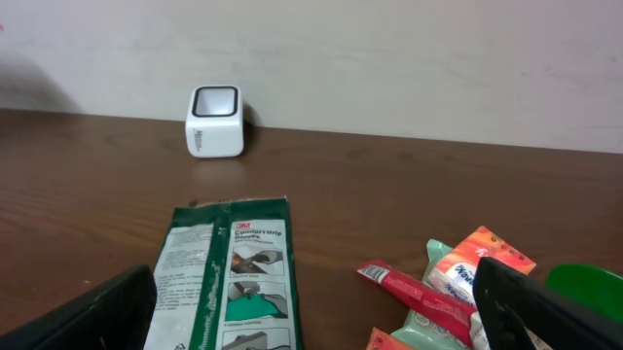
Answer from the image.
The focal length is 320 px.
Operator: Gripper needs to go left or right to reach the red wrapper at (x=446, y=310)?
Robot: right
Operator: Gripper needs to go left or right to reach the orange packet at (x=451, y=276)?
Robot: right
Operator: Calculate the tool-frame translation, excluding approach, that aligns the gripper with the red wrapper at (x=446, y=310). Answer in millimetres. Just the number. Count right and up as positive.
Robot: 106, -127
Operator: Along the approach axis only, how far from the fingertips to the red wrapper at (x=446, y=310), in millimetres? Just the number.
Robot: 107
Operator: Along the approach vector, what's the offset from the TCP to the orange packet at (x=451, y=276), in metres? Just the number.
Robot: 0.126
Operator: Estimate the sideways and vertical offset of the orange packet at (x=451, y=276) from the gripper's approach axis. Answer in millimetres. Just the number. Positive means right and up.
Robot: 115, -110
